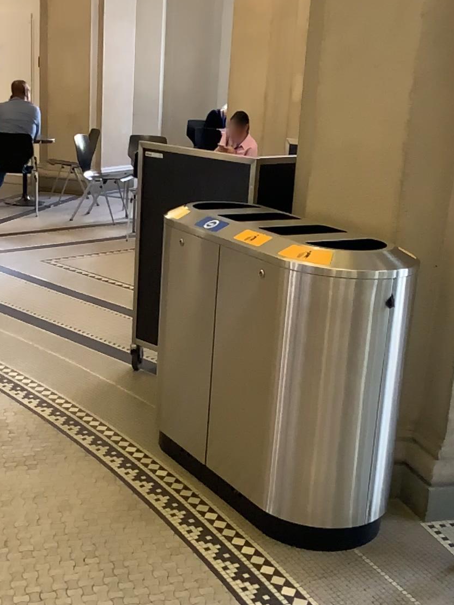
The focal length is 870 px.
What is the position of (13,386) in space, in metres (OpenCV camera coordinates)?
(-1.04, 0.41, 4.21)

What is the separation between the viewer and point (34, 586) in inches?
103

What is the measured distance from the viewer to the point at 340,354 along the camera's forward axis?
2720 millimetres

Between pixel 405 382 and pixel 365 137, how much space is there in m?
0.95

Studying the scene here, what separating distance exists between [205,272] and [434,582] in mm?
1296

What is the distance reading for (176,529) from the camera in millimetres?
2998

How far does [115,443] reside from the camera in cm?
364

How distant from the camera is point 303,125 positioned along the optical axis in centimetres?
357

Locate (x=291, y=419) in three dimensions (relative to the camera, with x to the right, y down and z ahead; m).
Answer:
(0.21, 0.38, 2.84)

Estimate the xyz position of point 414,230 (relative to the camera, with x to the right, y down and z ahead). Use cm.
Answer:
(68, -26, 318)

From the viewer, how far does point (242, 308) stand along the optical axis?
2964 millimetres

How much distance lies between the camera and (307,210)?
11.7 feet

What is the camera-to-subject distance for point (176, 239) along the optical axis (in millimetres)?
3308

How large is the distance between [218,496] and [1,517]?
2.56ft

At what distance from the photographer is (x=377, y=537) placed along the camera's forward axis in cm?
303
